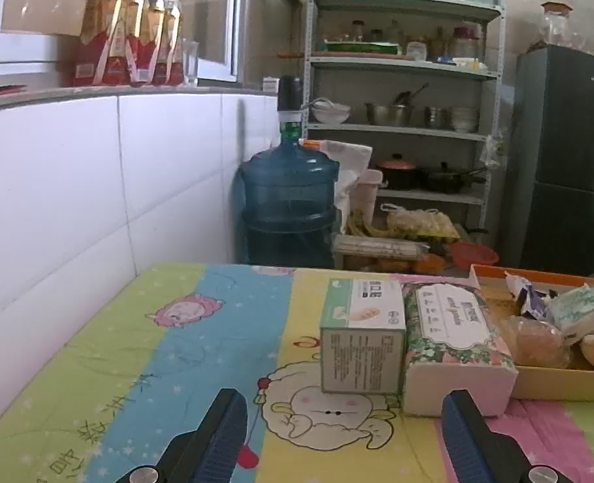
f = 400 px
Which one's further back, point (267, 316) or point (478, 32)?
Point (478, 32) is farther.
Kindly provide the distance between point (478, 32) and point (181, 172). In cm, please.
My estimate is 202.7cm.
Point (294, 450) or point (530, 36): which one is nearer the camera?
I'd say point (294, 450).
Point (544, 129) — depth, in cm?
162.0cm, roughly.
Are the camera and point (10, 256) separated by more than 20cm?
Yes
From this vantage point, how far off is point (181, 172), in cm?
Roughly 74.5cm from the viewpoint.
How far are point (530, 36) and point (10, 256) from each other, in cm?
Around 260.6cm, point to point.
Estimate, in the real 3D scene, the distance from point (294, 450) to point (544, 129). In cm, please.
Roughly 192.8cm in a straight line.
